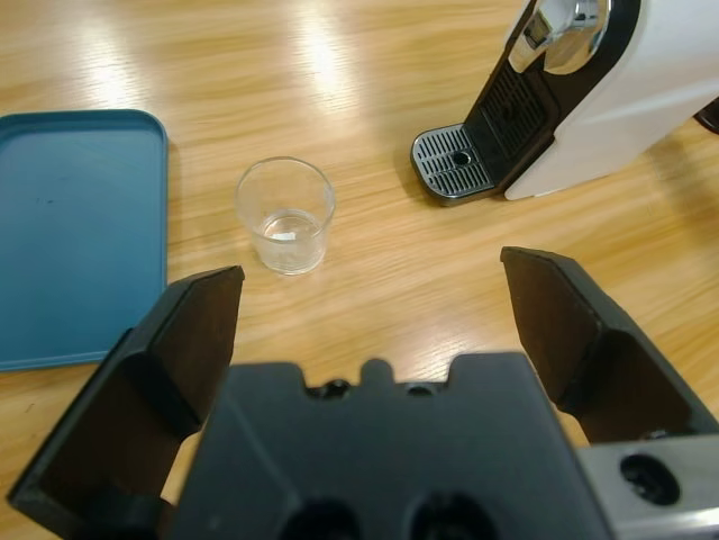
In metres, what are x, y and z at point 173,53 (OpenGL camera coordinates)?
(-0.211, 0.259, -0.359)

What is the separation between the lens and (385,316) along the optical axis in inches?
12.49

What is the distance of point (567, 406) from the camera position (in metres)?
0.087

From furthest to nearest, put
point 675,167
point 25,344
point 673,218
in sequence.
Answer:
point 675,167 → point 673,218 → point 25,344

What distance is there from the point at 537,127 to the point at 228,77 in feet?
1.054

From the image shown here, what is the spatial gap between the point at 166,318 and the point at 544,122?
0.313 meters

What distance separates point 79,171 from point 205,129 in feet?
0.391

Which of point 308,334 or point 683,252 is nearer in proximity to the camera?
point 308,334

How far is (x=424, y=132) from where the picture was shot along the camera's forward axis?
1.175ft

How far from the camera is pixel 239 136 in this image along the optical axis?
0.345 m

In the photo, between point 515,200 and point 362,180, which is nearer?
point 362,180

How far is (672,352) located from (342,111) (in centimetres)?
45.6

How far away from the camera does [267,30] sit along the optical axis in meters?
0.391

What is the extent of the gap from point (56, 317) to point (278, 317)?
0.174m

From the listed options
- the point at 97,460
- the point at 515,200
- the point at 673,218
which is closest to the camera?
the point at 97,460

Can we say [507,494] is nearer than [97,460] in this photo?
Yes

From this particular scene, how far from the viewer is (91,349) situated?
0.264m

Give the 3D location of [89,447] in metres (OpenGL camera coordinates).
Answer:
(-0.051, -0.029, -0.060)

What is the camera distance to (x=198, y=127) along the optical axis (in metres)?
0.339

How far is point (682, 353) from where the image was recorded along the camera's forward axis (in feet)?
1.202

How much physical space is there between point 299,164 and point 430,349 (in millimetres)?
198

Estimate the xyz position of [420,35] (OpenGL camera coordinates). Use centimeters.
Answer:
(7.1, 33.5, -43.5)

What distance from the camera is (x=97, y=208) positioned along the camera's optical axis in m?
0.296
